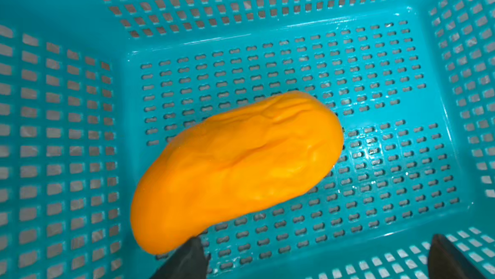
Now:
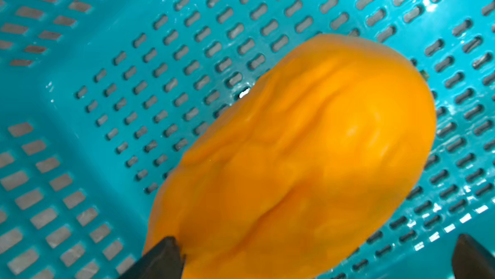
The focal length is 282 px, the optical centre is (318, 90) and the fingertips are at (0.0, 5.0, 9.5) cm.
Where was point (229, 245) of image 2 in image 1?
[223, 161]
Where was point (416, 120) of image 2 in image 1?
[331, 138]
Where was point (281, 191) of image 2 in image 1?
[266, 139]
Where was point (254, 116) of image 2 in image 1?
[266, 106]
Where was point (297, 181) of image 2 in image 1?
[275, 138]
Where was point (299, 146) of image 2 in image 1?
[280, 126]
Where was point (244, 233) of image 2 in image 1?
[236, 156]
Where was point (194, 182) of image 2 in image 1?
[217, 126]
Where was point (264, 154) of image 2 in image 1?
[265, 121]
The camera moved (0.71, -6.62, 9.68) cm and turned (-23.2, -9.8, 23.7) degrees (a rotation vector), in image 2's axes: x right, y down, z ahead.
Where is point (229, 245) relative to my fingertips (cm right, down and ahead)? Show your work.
Same point in image 1: (223, 161)
Lens distortion: small
With the camera's turn undone = (223, 161) rotated by (23.2, 9.8, -23.7) degrees = (287, 68)
Shift in y = 68 - 245 = -177 px
Pixels from centre = 68 - 90 = -22 px
Depth = (focal length · move down - pixels from centre · move ahead) / shift = (282 · (-6.62) - (-22) · 9.68) / (-177) = (-1866.84 - (-212.96)) / (-177) = -1653.88 / (-177) = 9.3 cm
Right of the camera ≈ -3.0 cm
Down from the camera ≈ 4.8 cm
Offset = (right, down, depth) - fingertips = (-3.0, 4.8, 9.3) - (0.0, 5.0, 9.5) = (-3.0, -0.2, -0.2) cm
Between the fingers? maybe
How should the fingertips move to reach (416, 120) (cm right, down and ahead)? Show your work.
Same point in image 1: (331, 138)
Lens distortion: small
With the camera's turn undone = (331, 138) rotated by (23.2, 9.8, -23.7) degrees = (375, 5)
Shift in y = 5 - 120 = -115 px
Pixels from centre = 5 - 90 = -85 px
Depth = (focal length · move down - pixels from centre · move ahead) / shift = (282 · (-6.62) - (-85) · 9.68) / (-115) = (-1866.84 - (-822.8)) / (-115) = -1044.04 / (-115) = 9.1 cm
Right of the camera = (x - centre x) · depth / focal length = (416 - 318) · 9.1 / 282 = 3.2 cm
Down from the camera = (y - centre y) · depth / focal length = (120 - 90) · 9.1 / 282 = 1.0 cm
Offset = (right, down, depth) - fingertips = (3.2, 1.0, 9.1) - (0.0, 5.0, 9.5) = (3.2, -4.0, -0.4) cm
Between the fingers? no
